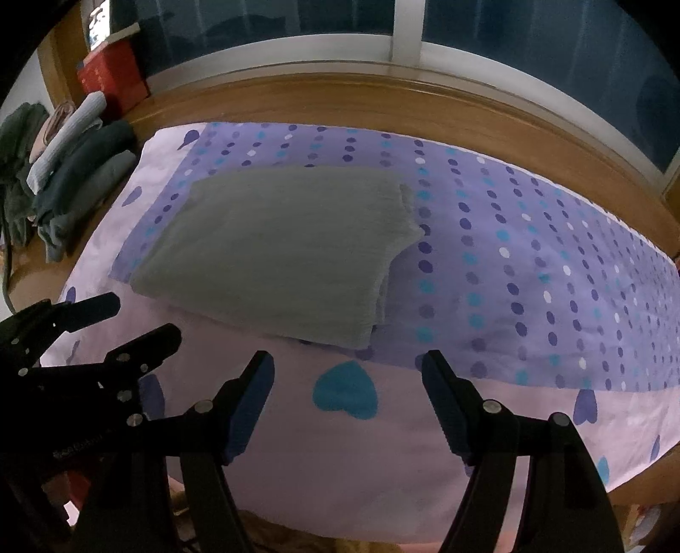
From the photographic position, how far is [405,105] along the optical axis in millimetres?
255

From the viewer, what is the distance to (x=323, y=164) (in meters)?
0.264

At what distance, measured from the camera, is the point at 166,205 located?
25.1 cm

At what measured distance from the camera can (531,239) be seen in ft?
0.729

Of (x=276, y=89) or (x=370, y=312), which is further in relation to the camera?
(x=276, y=89)

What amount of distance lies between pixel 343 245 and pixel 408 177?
12.7cm

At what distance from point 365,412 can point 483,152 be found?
13.06 inches

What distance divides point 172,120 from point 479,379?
0.525 m

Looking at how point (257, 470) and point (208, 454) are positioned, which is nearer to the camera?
point (208, 454)

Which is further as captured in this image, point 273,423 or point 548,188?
point 548,188

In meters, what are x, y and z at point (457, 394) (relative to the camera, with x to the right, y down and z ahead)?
(0.041, 0.038, 0.081)

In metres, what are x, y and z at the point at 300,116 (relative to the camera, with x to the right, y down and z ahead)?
(-0.056, -0.225, 0.291)

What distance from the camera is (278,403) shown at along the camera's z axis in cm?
16.0

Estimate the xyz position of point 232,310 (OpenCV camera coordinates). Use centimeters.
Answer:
(-7.5, 1.6, 16.6)

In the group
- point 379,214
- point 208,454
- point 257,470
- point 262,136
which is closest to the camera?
point 208,454

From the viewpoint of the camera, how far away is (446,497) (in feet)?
0.410

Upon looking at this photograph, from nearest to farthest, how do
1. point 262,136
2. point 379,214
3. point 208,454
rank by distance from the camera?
point 208,454
point 379,214
point 262,136

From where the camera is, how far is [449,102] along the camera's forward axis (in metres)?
0.238

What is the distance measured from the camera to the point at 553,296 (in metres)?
0.193

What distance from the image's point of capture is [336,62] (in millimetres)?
284

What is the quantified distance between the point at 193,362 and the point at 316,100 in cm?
32.0

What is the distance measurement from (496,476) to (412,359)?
0.131 metres

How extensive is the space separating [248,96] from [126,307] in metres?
0.303
